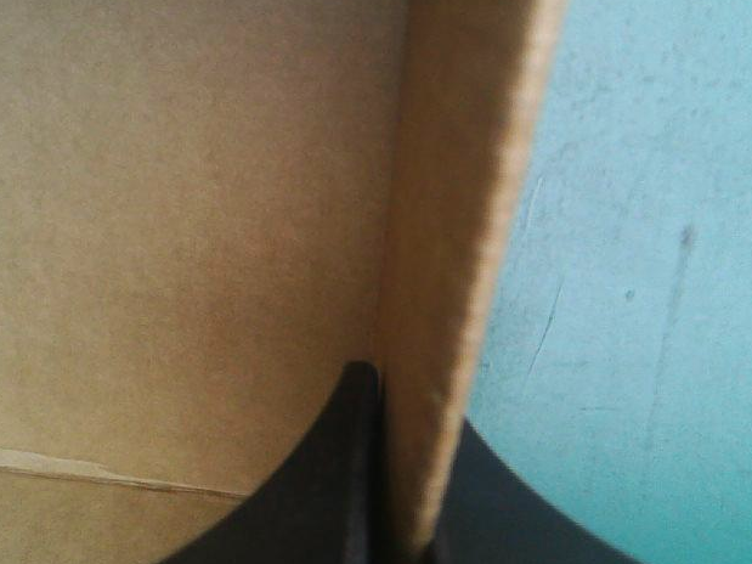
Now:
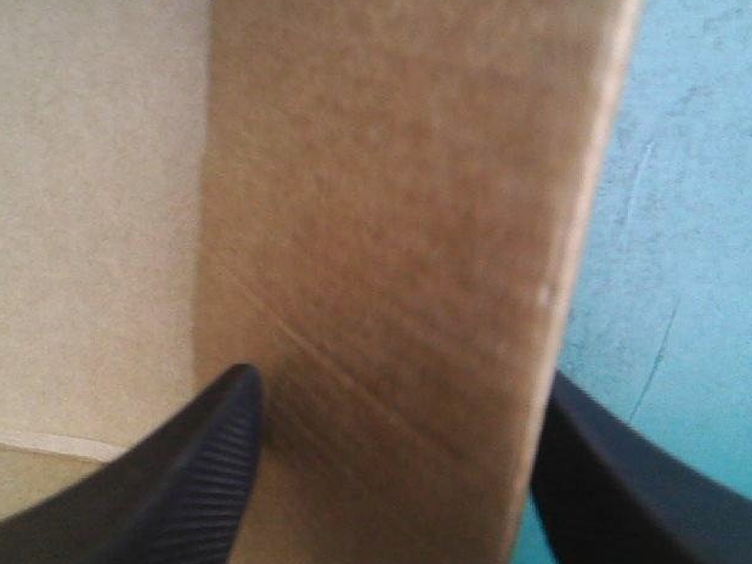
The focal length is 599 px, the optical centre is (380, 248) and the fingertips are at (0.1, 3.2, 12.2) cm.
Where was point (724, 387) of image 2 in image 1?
[594, 338]
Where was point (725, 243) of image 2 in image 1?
[591, 242]
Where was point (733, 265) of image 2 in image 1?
[596, 256]
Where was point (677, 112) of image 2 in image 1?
[556, 159]
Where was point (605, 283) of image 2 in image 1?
[514, 268]
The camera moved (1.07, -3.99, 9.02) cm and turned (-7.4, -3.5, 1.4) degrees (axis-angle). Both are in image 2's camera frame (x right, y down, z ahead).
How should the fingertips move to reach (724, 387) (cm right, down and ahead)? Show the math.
Same point in image 1: (594, 338)
Lens distortion: small
Corrected for the turn = (594, 338) rotated by (7.4, 3.5, -1.4) degrees = (635, 255)
Disparity in y = 255 - 387 = -132 px
Pixels from centre = 255 - 248 = 7 px
Depth = (focal length × move down - pixels from centre × move ahead) / disparity = (599 × (-3.99) - 7 × 9.02) / (-132) = (-2390.01 - 63.14) / (-132) = -2453.15 / (-132) = 18.6 cm
Right of the camera = (x - centre x) × depth / focal length = (724 - 380) × 18.6 / 599 = 10.7 cm
Down from the camera = (y - centre y) × depth / focal length = (387 - 248) × 18.6 / 599 = 4.3 cm
From the fingertips = (right, down, depth) - fingertips = (10.7, 4.3, 18.6) - (0.1, 3.2, 12.2) = (10.6, 1.1, 6.4) cm
Would the fingertips close on that exact spot? no
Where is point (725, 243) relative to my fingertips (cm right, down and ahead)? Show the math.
Same point in image 1: (591, 242)
Lens distortion: small
Corrected for the turn = (591, 242) rotated by (7.4, 3.5, -1.4) degrees = (634, 157)
Disparity in x = 634 - 725 = -91 px
Pixels from centre = 634 - 380 = 254 px
Depth = (focal length × move right - pixels from centre × move ahead) / disparity = (599 × 1.07 - 254 × 9.02) / (-91) = (640.93 - 2291.08) / (-91) = -1650.15 / (-91) = 18.1 cm
Right of the camera = (x - centre x) × depth / focal length = (725 - 380) × 18.1 / 599 = 10.4 cm
Down from the camera = (y - centre y) × depth / focal length = (243 - 248) × 18.1 / 599 = -0.2 cm
From the fingertips = (right, down, depth) - fingertips = (10.4, -0.2, 18.1) - (0.1, 3.2, 12.2) = (10.3, -3.4, 5.9) cm
Would the fingertips close on that exact spot? no
